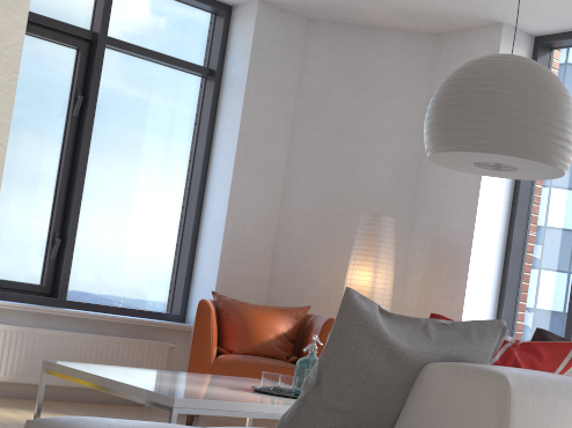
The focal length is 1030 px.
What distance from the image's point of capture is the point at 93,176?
24.1ft

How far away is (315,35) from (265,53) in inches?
17.8

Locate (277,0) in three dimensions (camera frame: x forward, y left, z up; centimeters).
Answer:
(753, 6, 153)

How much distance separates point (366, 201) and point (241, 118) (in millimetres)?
1096

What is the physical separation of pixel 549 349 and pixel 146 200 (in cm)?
526

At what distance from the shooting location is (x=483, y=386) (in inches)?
84.5

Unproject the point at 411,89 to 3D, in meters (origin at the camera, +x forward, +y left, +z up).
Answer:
(7.67, -0.94, 0.92)

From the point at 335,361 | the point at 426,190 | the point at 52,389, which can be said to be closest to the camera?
the point at 335,361

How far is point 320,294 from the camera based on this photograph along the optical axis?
7589mm

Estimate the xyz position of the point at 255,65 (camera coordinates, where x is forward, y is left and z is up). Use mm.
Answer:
(7577, 216, 1074)

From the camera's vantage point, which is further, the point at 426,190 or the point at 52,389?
the point at 426,190

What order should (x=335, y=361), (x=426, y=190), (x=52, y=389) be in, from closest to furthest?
(x=335, y=361)
(x=52, y=389)
(x=426, y=190)

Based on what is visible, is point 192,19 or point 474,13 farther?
point 192,19

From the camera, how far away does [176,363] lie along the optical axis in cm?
738

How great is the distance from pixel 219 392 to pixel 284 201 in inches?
153

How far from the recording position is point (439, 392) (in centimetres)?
224

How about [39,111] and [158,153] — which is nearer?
[39,111]

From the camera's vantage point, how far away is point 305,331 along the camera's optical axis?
6.94 meters

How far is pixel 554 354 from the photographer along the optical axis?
263 cm

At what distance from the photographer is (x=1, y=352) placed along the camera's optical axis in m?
6.52

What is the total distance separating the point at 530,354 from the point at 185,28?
5.61m

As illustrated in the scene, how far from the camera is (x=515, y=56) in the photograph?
12.7ft

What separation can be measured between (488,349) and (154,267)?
212 inches
